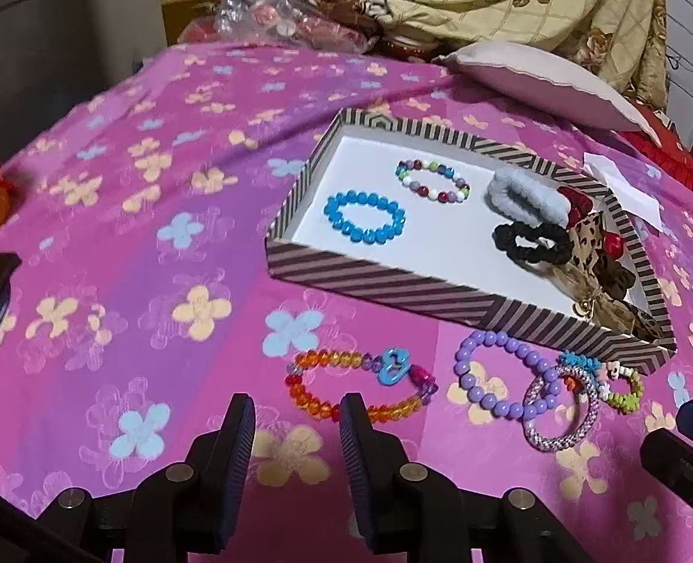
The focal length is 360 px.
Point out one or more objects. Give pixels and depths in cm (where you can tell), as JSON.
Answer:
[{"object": "sparkly bangle", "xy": [561, 407]}, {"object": "multicolour bead bracelet", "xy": [432, 180]}, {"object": "green flower bracelet", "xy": [622, 387]}, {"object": "blue heart", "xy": [388, 369], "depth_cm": 20.7}, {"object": "striped tray", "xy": [374, 278], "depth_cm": 22.3}, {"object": "blue bead bracelet", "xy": [365, 217]}]

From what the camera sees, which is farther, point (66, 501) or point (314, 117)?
point (314, 117)

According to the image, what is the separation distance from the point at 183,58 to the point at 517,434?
772mm

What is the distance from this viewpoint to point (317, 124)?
0.402 meters

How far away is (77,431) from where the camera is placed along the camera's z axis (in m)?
0.158

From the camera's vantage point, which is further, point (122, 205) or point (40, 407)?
point (122, 205)

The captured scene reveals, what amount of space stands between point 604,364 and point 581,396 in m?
0.034

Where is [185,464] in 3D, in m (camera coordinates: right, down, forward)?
(-0.037, 0.043, 0.071)

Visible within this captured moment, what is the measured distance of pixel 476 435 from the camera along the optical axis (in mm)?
189

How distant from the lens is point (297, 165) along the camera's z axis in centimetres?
35.1

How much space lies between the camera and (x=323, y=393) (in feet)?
0.650

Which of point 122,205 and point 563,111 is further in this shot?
point 563,111

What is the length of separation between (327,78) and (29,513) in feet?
2.192

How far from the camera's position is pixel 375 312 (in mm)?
239

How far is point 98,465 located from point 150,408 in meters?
0.049

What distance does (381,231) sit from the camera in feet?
0.906

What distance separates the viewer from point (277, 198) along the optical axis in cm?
31.0

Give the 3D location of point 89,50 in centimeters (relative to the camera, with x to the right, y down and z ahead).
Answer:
(-89.7, -89.4, 88.5)
